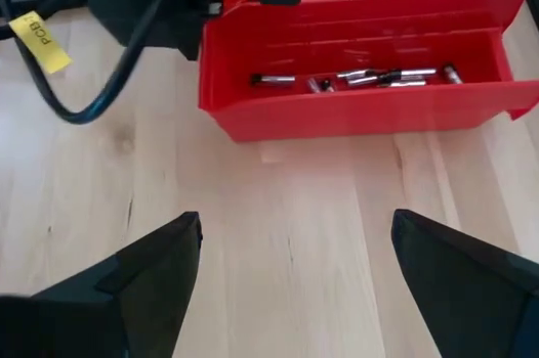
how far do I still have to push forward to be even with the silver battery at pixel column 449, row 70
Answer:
Still 28.3 cm.
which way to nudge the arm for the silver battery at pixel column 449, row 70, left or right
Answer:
Going by the photo, right.
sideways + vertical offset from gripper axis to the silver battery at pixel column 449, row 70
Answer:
Shift 18.8 cm to the right and 3.4 cm up.
